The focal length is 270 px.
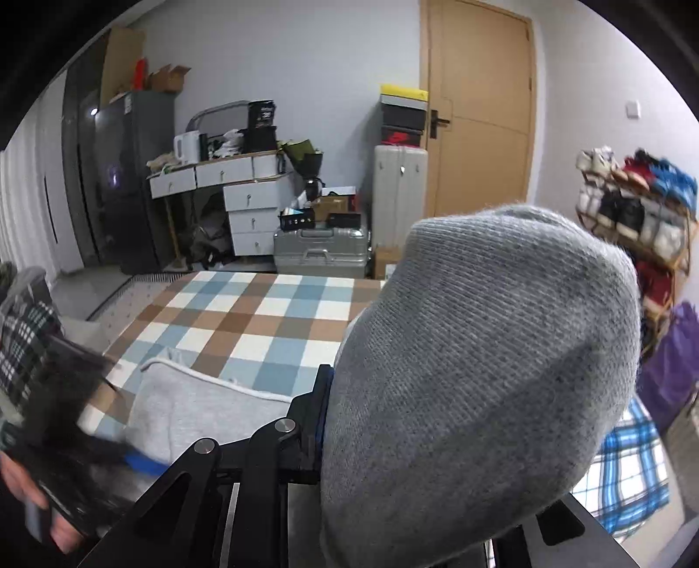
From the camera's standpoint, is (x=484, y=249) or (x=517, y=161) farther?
(x=517, y=161)

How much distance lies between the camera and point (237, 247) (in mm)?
1520

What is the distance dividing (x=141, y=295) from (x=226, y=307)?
1.388 meters

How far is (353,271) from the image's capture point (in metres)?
1.332

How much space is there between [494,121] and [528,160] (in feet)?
1.305

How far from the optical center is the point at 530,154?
4.815 feet

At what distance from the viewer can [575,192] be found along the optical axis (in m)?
1.154

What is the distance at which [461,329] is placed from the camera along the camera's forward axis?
6.1 cm

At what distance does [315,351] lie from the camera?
43.7 centimetres

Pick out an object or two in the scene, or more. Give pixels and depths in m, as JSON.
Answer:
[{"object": "black box", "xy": [261, 114], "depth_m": 1.132}, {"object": "checked bed cover", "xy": [261, 315], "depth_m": 0.514}, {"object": "grey knit garment", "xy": [480, 372], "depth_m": 0.054}]

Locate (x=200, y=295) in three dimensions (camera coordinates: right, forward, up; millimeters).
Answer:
(-371, 568, 17)

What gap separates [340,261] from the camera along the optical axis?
4.274 ft

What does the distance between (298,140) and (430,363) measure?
170.0cm

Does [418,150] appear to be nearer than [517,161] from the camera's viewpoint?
Yes

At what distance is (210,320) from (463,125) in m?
1.839

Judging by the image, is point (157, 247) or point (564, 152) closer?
point (564, 152)

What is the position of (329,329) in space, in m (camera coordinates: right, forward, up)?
(-0.049, 0.486, -0.048)

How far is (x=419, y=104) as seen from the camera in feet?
3.693
